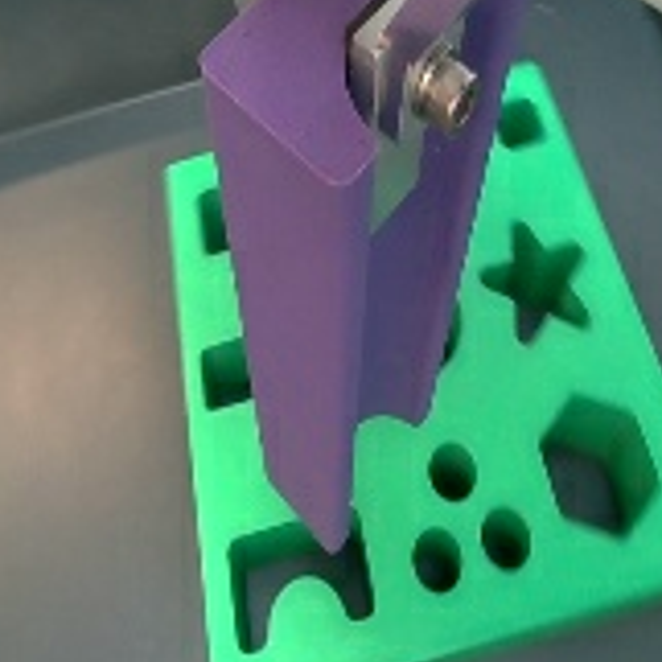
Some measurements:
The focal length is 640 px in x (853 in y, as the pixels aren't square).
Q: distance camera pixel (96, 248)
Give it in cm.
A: 41.8 cm.
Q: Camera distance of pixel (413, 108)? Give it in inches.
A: 4.6 in.
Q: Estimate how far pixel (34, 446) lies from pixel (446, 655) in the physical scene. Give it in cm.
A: 24.6 cm.
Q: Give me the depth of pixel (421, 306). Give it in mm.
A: 197 mm.
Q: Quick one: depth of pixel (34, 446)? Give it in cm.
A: 37.2 cm.
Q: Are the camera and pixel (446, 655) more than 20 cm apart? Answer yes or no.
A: Yes.
